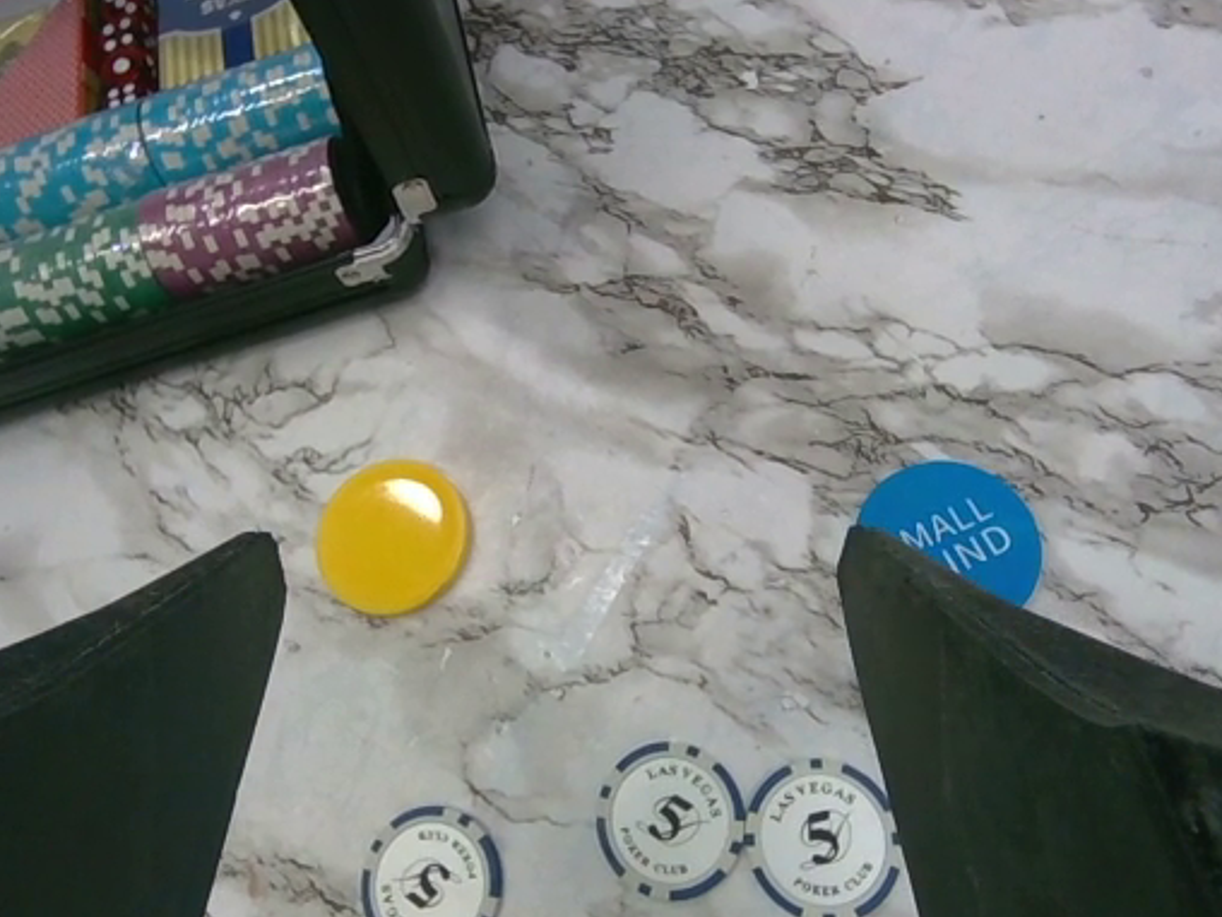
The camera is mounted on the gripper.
(1) Would a 7.6 cm slot accommodate the yellow disc at (390, 545) widthwise?
Solution: Yes
(2) Estimate the distance from the camera to the yellow disc at (390, 545).
Solution: Approx. 29 cm
(3) How far apart, point to point, are the yellow disc at (390, 545) and the blue disc at (958, 511)?
Solution: Approx. 17 cm
